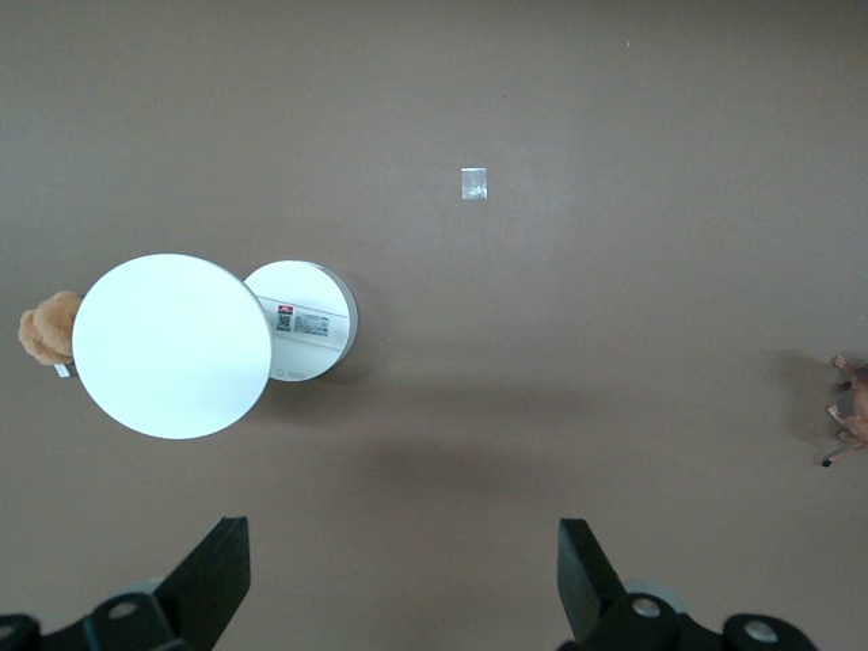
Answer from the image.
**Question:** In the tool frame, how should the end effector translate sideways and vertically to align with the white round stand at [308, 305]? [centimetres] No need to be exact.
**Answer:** To line the gripper up with the white round stand at [308, 305] in its own frame, it should move 12 centimetres to the left and 6 centimetres up.

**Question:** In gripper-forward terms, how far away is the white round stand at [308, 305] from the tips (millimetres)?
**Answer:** 349 millimetres from the fingertips.

